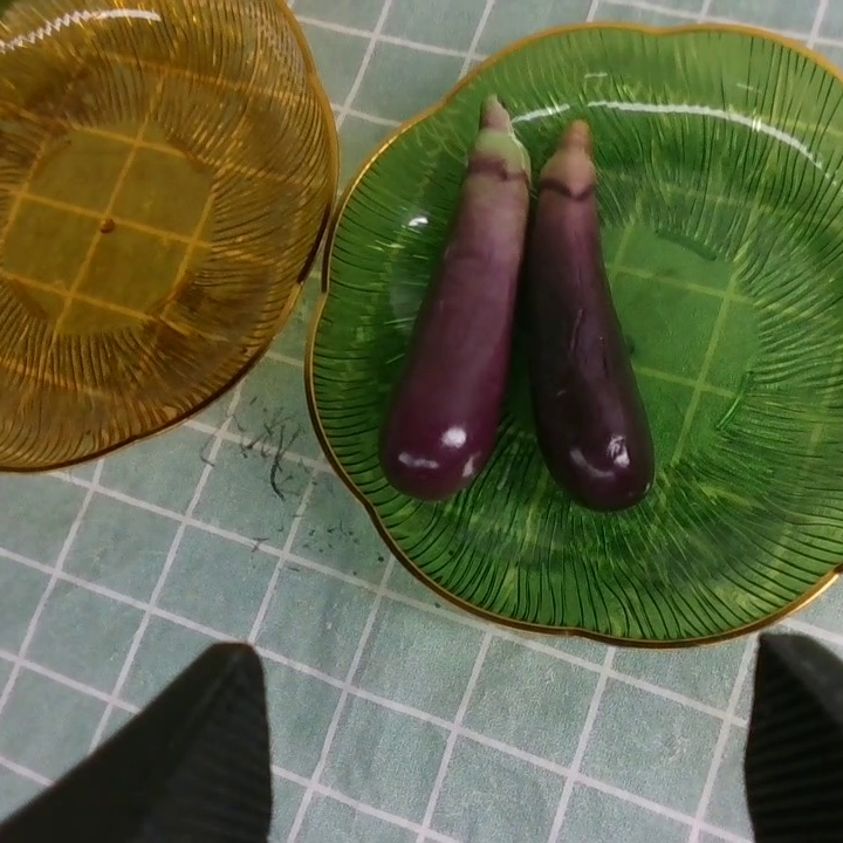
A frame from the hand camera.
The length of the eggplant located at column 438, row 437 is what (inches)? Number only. 5.9
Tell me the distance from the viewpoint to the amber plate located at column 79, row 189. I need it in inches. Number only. 20.0
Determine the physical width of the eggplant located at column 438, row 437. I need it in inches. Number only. 1.4
